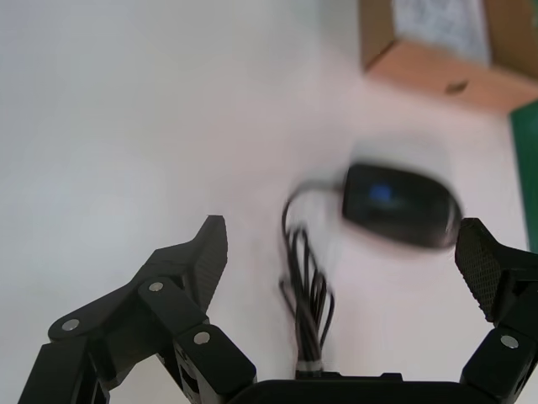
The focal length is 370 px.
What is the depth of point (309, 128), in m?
0.295
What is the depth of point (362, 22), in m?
0.328
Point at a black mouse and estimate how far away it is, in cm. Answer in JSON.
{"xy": [397, 202], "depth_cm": 28.3}
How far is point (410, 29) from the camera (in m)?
0.357
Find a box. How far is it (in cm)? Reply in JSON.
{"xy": [501, 84], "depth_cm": 32.4}
